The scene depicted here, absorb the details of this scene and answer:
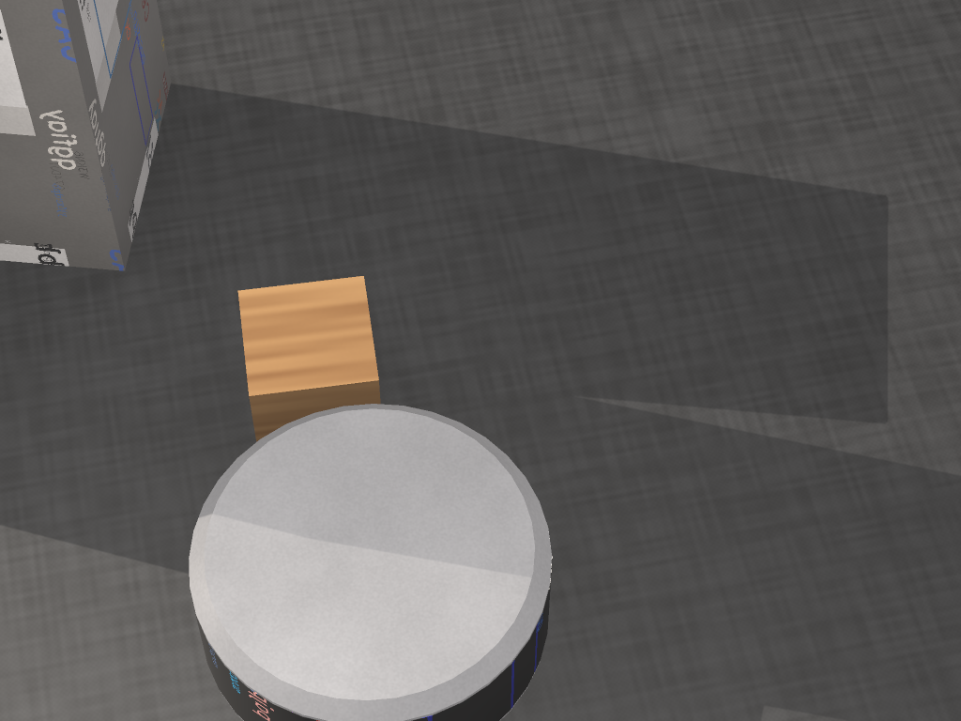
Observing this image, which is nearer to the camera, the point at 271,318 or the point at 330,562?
the point at 330,562

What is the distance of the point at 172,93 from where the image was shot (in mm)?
626

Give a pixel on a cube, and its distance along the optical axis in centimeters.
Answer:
(307, 350), 53.8 centimeters

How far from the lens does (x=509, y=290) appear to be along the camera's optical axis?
0.588 meters

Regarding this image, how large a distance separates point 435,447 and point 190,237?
0.389 ft

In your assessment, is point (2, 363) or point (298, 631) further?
point (2, 363)

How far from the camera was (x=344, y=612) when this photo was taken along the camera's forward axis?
0.494 m

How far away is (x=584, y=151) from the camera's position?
0.614 metres

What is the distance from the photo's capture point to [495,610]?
49.5cm

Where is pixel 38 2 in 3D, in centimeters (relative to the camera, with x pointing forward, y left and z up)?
(50.3, 10.3, 8.3)

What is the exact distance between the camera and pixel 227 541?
1.656 feet

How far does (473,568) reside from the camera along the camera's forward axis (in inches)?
19.71

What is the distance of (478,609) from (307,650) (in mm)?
40

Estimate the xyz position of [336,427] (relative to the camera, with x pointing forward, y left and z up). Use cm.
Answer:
(52.2, 3.5, -1.6)

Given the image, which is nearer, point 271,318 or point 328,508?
point 328,508

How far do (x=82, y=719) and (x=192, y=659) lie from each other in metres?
0.030

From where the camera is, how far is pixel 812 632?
1.740 ft

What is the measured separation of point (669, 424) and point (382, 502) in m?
0.091
